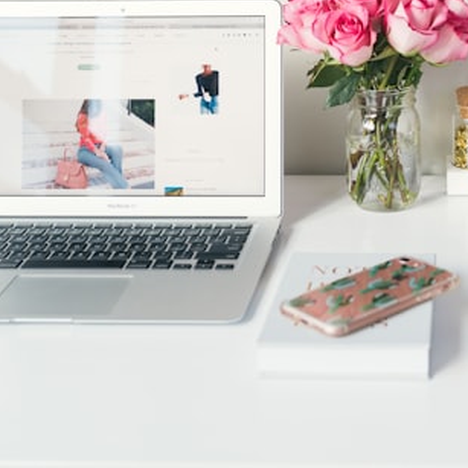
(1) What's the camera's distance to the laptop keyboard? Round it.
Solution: The depth is 1.5 metres.
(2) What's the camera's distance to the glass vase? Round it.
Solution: The depth is 1.7 metres.
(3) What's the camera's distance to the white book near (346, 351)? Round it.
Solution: The depth is 1.3 metres.
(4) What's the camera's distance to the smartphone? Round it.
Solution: The depth is 1.4 metres.
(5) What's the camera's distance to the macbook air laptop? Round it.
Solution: The depth is 1.6 metres.
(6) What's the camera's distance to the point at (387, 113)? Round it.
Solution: The depth is 1.6 metres.
